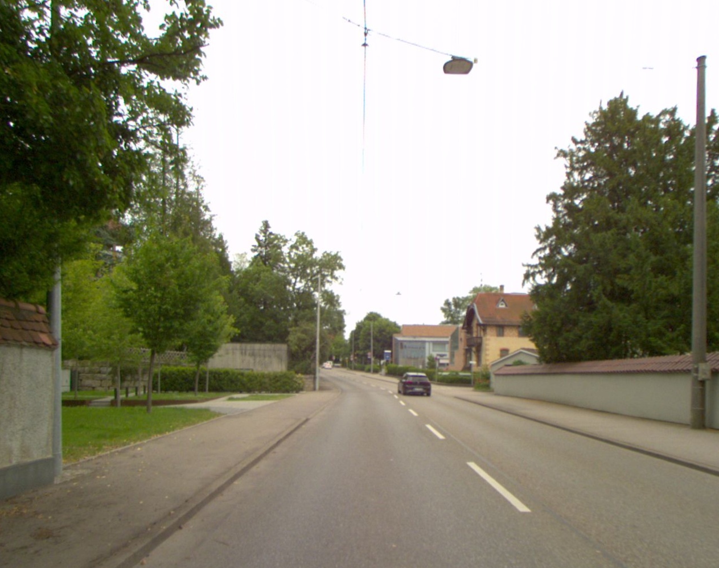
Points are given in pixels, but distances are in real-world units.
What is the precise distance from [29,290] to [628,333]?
18.8 meters

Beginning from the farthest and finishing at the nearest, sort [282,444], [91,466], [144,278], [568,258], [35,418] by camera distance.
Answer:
[568,258] > [144,278] > [282,444] > [91,466] > [35,418]

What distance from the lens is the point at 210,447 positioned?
10124 mm

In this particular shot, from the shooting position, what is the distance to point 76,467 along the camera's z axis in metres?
7.75

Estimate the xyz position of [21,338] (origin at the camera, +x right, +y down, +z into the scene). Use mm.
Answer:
(-3844, 642, 5940)

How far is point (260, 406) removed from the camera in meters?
21.9

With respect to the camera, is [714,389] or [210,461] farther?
[714,389]

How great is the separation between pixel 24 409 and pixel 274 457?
4.93 metres

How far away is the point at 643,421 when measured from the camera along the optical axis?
1540cm

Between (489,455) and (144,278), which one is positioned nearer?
(489,455)

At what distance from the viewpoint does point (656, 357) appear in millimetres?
18919

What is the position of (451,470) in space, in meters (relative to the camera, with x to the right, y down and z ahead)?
(1.54, 3.08, 8.20)

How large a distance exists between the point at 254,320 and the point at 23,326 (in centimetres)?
5945

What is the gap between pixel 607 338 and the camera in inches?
962

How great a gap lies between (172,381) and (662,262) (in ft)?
90.6

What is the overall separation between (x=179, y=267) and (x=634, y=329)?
1688 cm

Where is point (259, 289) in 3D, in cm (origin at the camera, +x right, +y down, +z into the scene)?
(-1077, 83, 5744)

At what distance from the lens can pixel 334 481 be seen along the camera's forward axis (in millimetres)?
7574

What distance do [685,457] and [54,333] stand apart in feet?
35.4

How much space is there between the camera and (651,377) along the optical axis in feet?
50.0

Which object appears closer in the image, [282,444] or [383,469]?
[383,469]

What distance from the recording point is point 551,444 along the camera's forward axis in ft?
37.8

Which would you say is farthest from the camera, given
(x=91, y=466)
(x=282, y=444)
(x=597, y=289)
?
(x=597, y=289)
